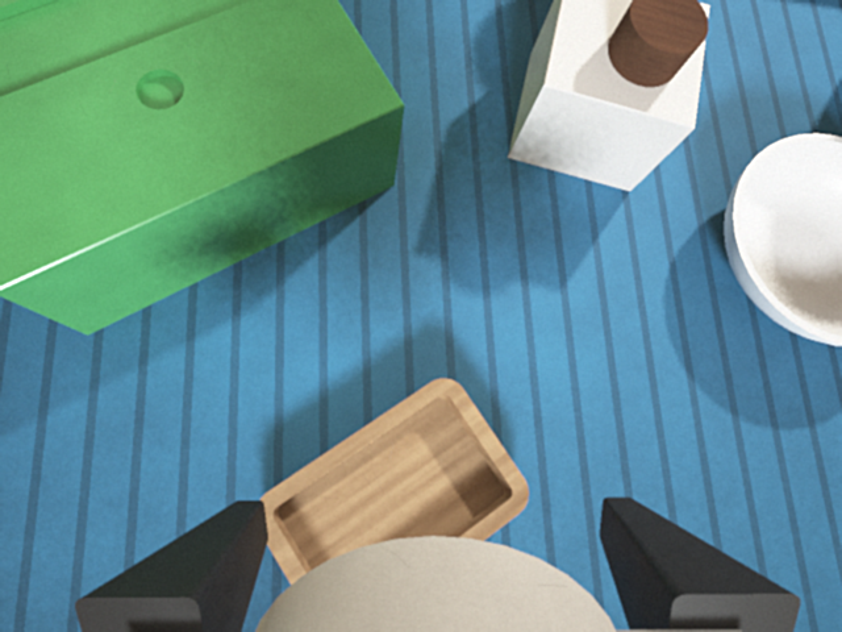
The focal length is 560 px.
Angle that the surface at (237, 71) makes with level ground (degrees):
0°
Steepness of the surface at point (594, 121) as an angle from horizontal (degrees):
90°
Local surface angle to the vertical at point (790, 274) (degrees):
90°
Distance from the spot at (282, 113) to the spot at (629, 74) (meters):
0.13 meters
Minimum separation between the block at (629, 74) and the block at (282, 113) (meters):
0.06 meters
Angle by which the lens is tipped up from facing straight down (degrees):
15°
